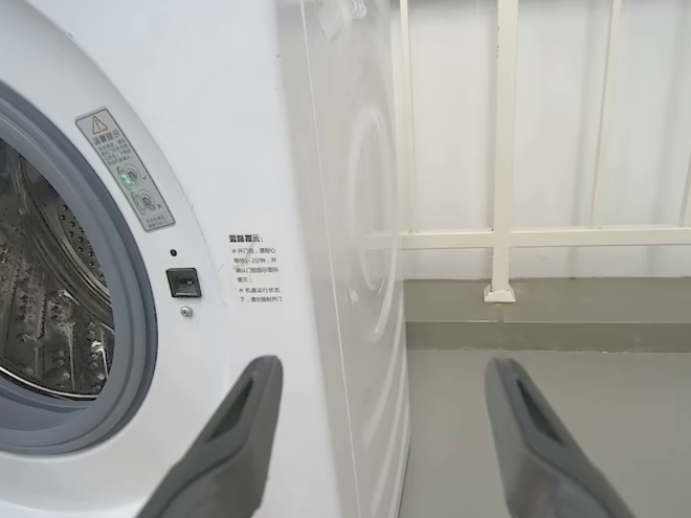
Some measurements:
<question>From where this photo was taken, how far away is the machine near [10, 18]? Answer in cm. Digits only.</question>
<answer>31.9</answer>
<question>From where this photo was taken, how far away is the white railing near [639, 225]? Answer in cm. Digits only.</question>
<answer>110.0</answer>
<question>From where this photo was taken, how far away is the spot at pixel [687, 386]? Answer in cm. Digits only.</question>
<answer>94.7</answer>
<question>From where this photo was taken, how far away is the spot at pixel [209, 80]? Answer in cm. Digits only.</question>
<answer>29.5</answer>
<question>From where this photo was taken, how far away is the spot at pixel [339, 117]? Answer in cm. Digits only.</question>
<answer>39.4</answer>
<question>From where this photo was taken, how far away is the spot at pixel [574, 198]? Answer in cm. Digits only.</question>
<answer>115.6</answer>
